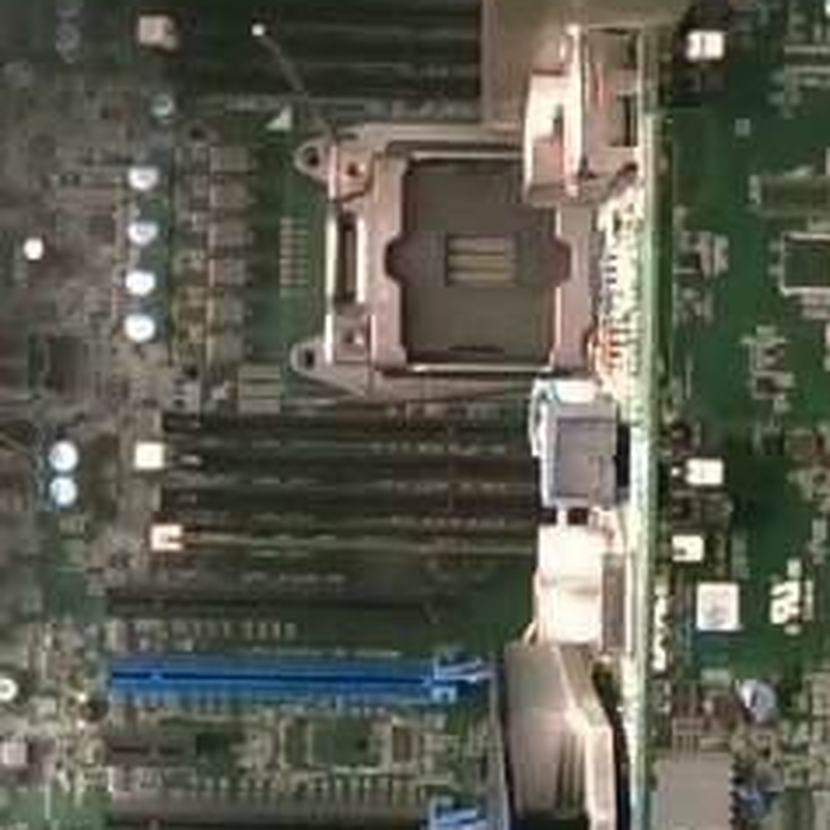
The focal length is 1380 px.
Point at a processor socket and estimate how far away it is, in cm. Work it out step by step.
Pixel: (453, 281)
Edges: (443, 394), (448, 128)
Size in the image = sqrt((448 - 443)**2 + (394 - 128)**2) = 266 px
Real size ~ 7.4 cm
Depth = focal length * real size / size in the image = 1380 * 7.4 / 266 = 38.4 cm
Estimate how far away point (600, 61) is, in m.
0.138
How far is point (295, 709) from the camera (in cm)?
38.4
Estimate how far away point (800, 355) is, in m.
0.385
